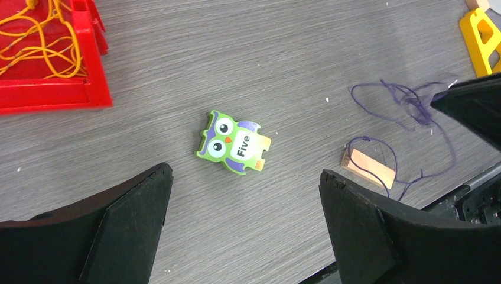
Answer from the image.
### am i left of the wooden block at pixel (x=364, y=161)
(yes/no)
Yes.

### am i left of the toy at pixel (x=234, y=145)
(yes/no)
No.

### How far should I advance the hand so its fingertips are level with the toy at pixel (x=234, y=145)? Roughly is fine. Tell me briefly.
8 centimetres.

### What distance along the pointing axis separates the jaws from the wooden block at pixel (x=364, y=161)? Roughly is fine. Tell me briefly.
10 centimetres or so.

